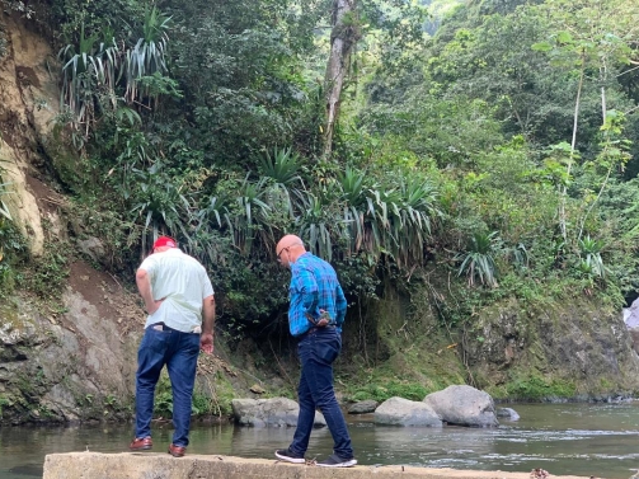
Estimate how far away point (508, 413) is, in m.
11.180
